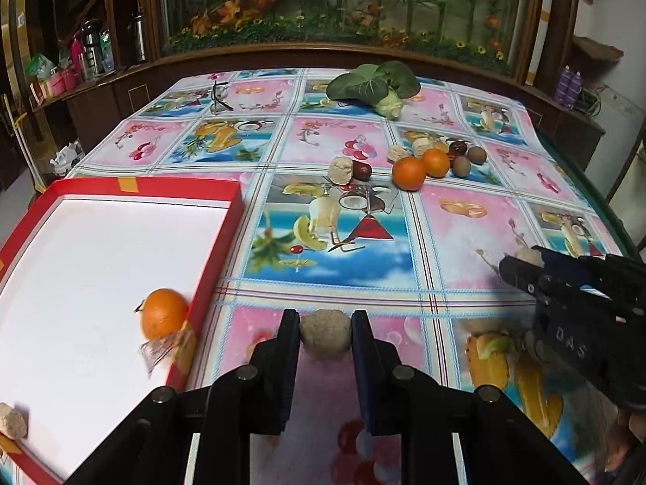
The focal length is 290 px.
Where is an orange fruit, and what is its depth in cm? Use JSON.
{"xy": [409, 172], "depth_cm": 23.6}
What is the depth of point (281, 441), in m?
0.116
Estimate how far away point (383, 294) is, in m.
0.179
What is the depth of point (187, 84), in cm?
46.4
